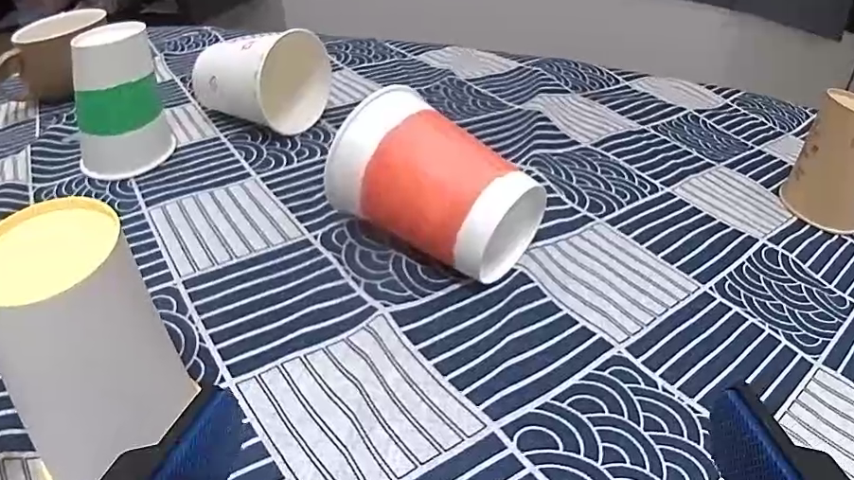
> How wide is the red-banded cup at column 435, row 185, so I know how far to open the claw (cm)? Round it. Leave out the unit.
6
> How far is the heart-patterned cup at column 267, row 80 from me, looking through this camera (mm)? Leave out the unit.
366
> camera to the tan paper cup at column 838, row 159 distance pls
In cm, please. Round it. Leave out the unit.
33
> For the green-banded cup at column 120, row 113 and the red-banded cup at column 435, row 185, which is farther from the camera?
green-banded cup
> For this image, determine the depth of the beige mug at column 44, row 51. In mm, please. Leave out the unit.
389
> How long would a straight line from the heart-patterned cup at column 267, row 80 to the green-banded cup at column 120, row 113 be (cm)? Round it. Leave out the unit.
10
